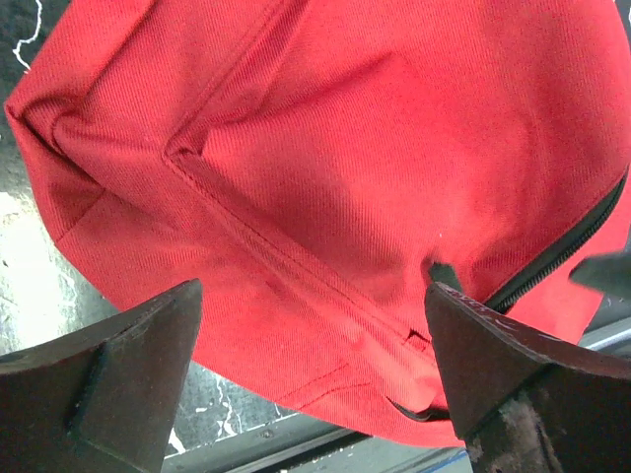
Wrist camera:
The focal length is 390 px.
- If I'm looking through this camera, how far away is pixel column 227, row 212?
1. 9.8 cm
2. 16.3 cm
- 2
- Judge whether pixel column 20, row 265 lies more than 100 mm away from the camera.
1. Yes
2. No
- 1
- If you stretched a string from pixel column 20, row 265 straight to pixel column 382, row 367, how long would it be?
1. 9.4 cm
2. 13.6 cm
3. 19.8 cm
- 3
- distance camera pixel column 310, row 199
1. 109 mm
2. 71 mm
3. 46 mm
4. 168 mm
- 4
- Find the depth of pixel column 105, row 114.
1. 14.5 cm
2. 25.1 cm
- 1
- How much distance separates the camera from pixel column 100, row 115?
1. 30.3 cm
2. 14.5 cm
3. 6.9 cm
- 2
